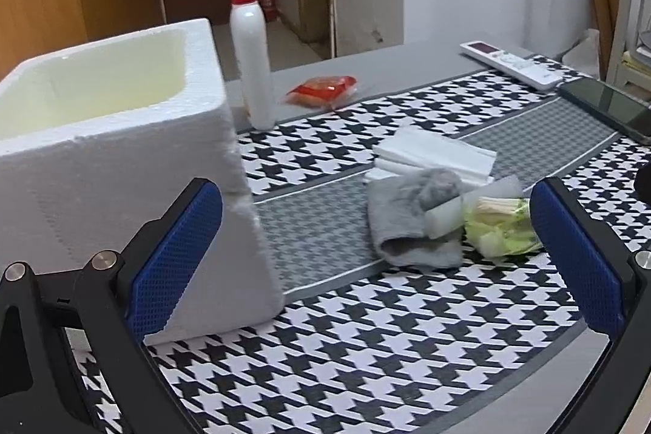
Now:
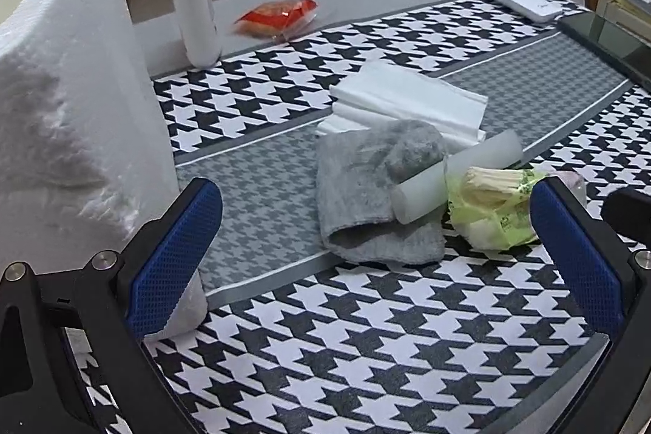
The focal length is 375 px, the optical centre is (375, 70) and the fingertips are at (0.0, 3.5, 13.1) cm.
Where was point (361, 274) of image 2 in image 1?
[401, 276]
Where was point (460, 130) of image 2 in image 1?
[474, 176]
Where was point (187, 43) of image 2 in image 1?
[251, 110]
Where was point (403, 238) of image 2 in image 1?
[432, 251]
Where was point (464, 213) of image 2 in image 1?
[476, 229]
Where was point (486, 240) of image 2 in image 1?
[493, 248]
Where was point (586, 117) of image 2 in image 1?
[577, 164]
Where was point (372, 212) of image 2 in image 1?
[410, 230]
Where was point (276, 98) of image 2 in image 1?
[329, 155]
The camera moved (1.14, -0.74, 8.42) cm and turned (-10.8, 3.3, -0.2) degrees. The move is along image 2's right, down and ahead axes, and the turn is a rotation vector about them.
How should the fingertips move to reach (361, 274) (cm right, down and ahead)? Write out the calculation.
Match in image 1: (401, 276)
Lens distortion: too large to triangulate
Depth ≈ 17.6 cm
Right of the camera ≈ -0.7 cm
Down from the camera ≈ 10.7 cm
From the fingertips = (right, down, depth) - fingertips = (-0.7, 10.7, 17.6) - (0.0, 3.5, 13.1) = (-0.7, 7.2, 4.5) cm
If I closed now, would that point be between the fingertips? no
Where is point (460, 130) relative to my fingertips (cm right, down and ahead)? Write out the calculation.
Match in image 1: (474, 176)
Lens distortion: too large to triangulate
Depth ≈ 24.6 cm
Right of the camera = (x - centre x) * depth / focal length = (460 - 375) * 24.6 / 375 = 5.6 cm
Down from the camera = (y - centre y) * depth / focal length = (130 - 70) * 24.6 / 375 = 3.9 cm
From the fingertips = (right, down, depth) - fingertips = (5.6, 3.9, 24.6) - (0.0, 3.5, 13.1) = (5.6, 0.4, 11.5) cm
If I closed now, would that point be between the fingertips? no
